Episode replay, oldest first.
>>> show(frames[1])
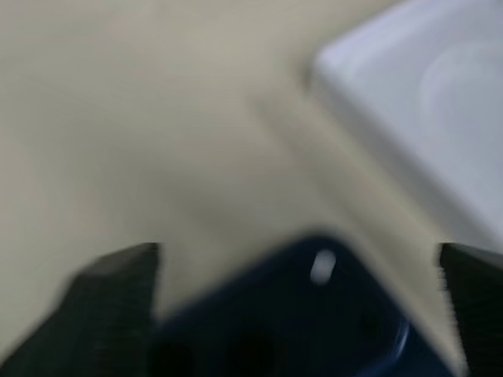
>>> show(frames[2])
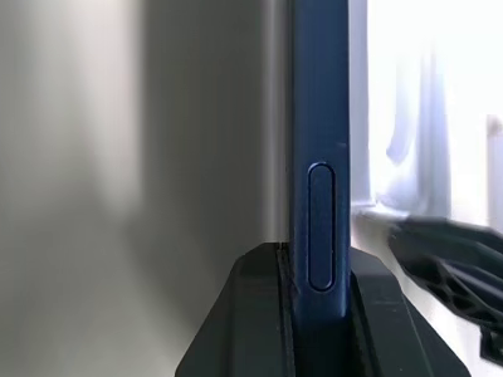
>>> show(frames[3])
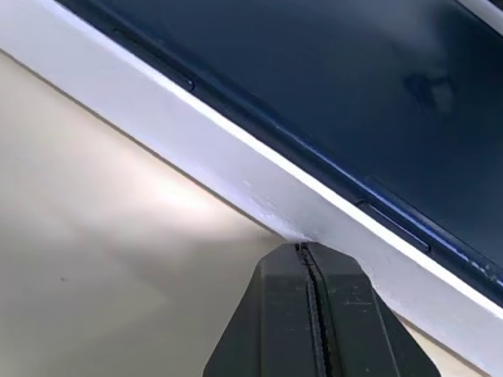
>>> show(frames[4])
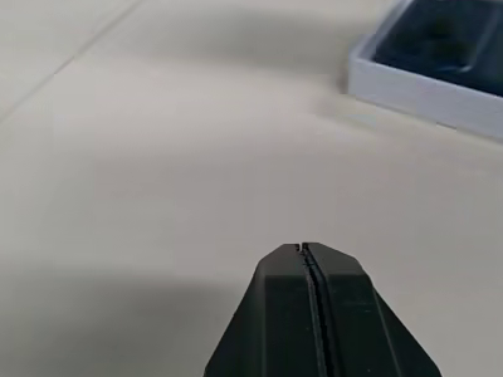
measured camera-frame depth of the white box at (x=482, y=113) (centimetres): 20.0
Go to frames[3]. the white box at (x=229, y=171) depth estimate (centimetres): 9.2
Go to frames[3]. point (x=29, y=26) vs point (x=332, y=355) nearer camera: point (x=332, y=355)
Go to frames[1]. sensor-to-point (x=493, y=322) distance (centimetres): 7.9
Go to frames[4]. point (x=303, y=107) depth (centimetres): 21.9
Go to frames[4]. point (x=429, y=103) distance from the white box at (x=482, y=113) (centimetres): 2.1
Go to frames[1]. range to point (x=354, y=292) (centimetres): 13.7
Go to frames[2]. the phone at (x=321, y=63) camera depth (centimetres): 7.6
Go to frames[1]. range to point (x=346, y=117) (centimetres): 17.6
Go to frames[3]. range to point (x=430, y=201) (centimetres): 9.5
